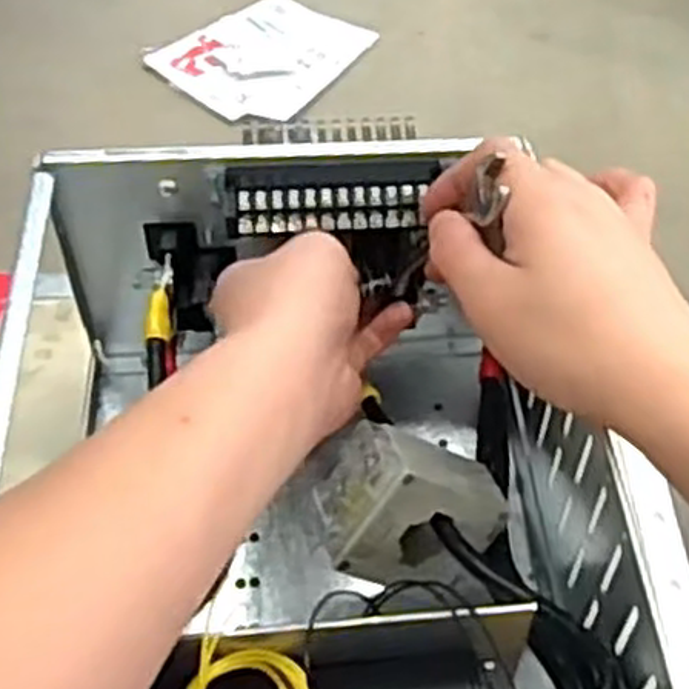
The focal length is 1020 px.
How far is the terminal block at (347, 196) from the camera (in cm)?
51.7
